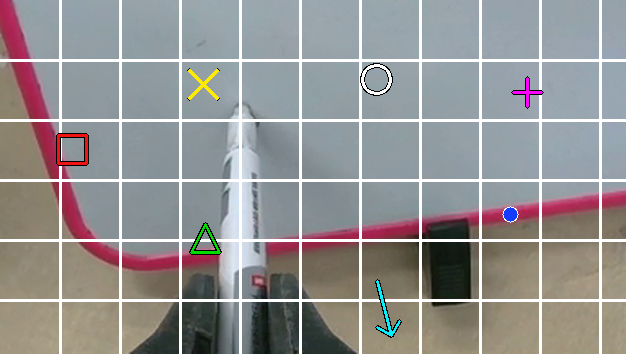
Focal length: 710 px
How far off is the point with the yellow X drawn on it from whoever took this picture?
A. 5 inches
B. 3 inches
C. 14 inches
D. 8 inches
D.
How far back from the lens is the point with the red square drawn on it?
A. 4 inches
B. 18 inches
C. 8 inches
C.
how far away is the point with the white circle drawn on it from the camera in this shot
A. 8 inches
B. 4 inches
A.
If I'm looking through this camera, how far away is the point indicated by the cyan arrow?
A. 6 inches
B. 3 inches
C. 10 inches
C.
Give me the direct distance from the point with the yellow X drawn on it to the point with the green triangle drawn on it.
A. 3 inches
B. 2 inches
B.
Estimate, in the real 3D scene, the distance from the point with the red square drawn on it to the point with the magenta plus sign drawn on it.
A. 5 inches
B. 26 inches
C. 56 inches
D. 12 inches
A.
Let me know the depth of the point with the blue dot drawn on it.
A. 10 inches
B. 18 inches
A.
